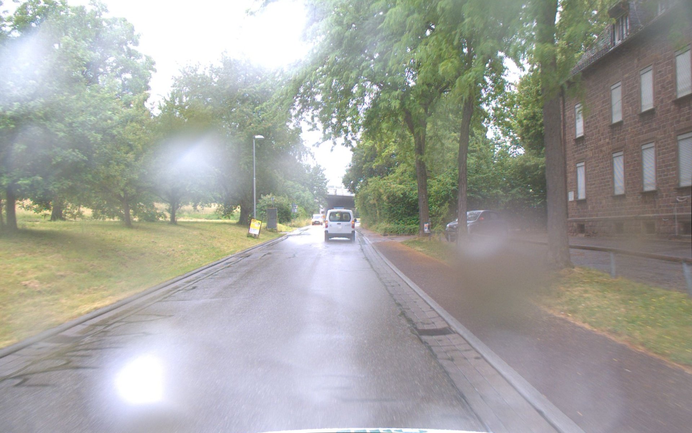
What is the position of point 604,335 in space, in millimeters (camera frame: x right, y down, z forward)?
(2971, 1368, 6824)

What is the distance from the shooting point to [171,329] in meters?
7.88

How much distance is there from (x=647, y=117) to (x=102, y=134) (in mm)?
21522

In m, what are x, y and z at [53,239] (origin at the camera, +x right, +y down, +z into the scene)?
(-7.82, 0.67, 15.29)

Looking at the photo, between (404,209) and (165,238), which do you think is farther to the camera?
(404,209)

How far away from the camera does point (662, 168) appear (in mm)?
23916

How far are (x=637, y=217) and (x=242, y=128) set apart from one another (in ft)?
108

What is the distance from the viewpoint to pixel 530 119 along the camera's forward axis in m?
40.9

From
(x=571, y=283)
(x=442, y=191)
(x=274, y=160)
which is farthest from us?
(x=274, y=160)

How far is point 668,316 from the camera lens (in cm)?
712

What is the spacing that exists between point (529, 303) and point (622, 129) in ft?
68.9

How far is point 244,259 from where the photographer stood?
19460 millimetres

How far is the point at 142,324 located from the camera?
27.6 ft

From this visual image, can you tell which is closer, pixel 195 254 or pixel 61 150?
pixel 61 150

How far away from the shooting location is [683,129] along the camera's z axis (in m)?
22.3

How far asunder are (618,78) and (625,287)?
69.0ft

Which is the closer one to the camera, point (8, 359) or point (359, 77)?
point (8, 359)

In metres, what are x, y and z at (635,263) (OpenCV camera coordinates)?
(6.67, 1.13, 13.66)

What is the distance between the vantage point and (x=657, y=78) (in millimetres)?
24151

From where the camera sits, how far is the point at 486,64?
8.79 meters

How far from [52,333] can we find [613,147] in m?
26.7

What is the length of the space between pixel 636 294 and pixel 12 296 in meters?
9.82

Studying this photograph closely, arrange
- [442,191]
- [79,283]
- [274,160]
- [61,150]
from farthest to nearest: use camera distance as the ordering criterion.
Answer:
[274,160] → [442,191] → [61,150] → [79,283]
